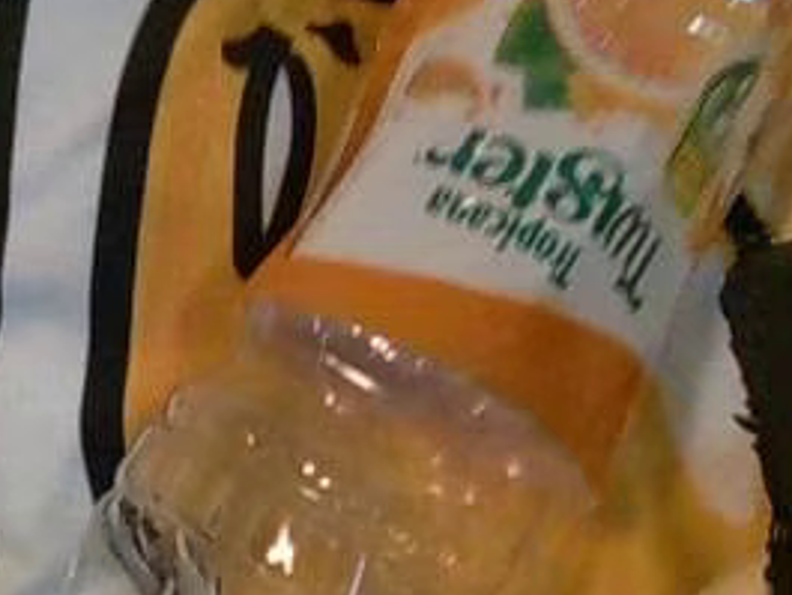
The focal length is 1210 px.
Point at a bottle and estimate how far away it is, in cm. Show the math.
Position in the image: (321, 566)
Edges: (266, 265), (624, 431)
Size in pixels = sqrt((624 - 266)^2 + (431 - 265)^2) = 395 px
Physical size ≈ 5.0 cm
Depth = focal length * physical size / size in pixels = 1210 * 5.0 / 395 = 15.3 cm
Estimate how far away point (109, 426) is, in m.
0.174
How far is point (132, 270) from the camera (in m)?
0.179
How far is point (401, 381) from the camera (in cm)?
14.5
